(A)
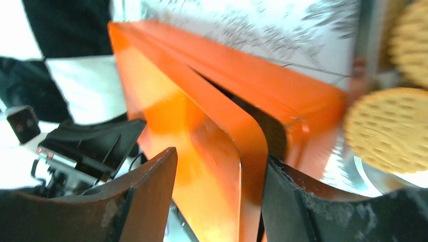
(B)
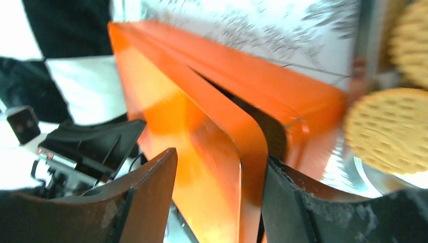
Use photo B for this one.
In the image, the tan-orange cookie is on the right.
